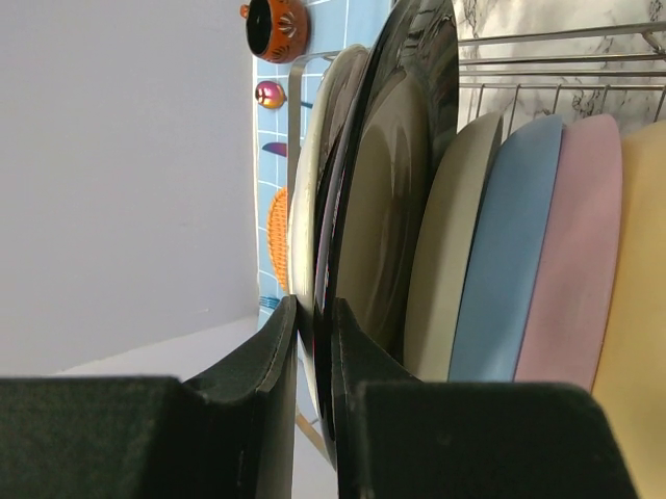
Question: Looking at this photo, what's the depth of point <95, 115>?
[1] 1.094 metres
[2] 2.133 metres
[3] 0.561 metres
Answer: [3]

Question: need distance point <256, 246> to point <106, 120>
[1] 0.217 metres
[2] 0.142 metres
[3] 0.332 metres
Answer: [3]

Question: point <365, 291> further from lens than point <106, 120>
[1] Yes
[2] No
Answer: [2]

Question: Is point <256, 246> in excess of 0.37 metres from the lens?
[1] Yes
[2] No
Answer: [1]

Question: Is point <614, 187> at a shallower depth than point <39, 262>?
[1] Yes
[2] No
Answer: [1]

Question: How far away does point <80, 368> sit from the point where this was shot?
[1] 0.654 metres
[2] 1.227 metres
[3] 0.348 metres
[4] 0.185 metres
Answer: [1]

